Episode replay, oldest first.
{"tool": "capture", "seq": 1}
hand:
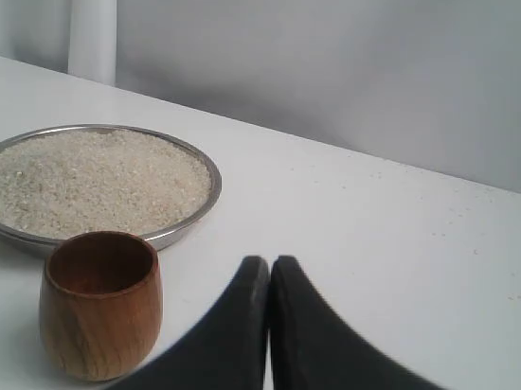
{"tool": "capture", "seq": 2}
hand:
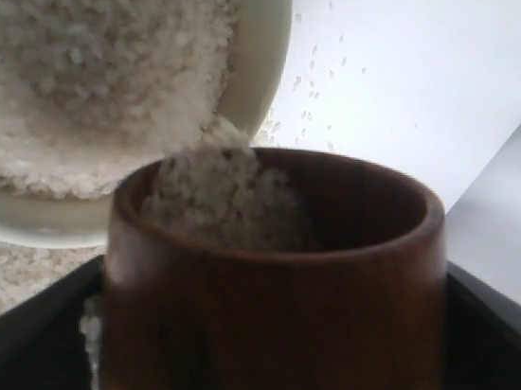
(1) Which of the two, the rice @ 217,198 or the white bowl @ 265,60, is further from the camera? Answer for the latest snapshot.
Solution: The white bowl.
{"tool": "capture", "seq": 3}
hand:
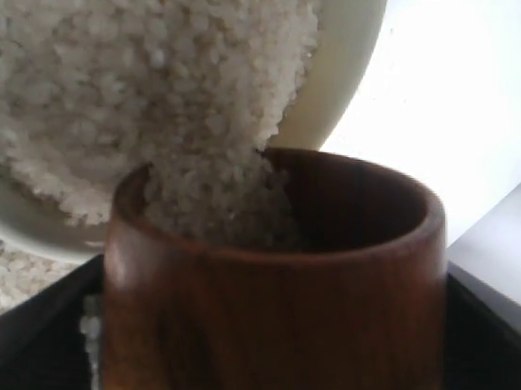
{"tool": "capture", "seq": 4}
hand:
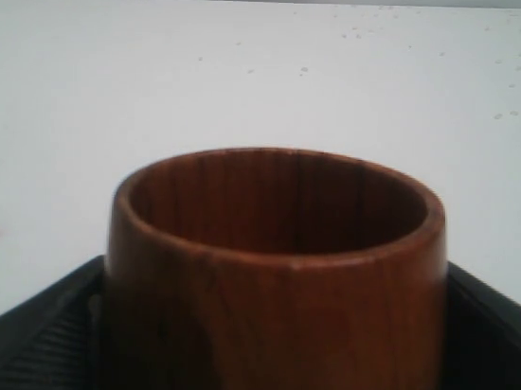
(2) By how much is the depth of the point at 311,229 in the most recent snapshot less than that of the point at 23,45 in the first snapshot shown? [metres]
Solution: 0.710m.
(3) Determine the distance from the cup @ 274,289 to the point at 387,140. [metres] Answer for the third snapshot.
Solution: Around 0.276m.
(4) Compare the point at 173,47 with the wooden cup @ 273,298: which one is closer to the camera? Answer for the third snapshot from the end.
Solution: The wooden cup @ 273,298.
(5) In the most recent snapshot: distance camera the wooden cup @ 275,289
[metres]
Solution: Around 0.069m.
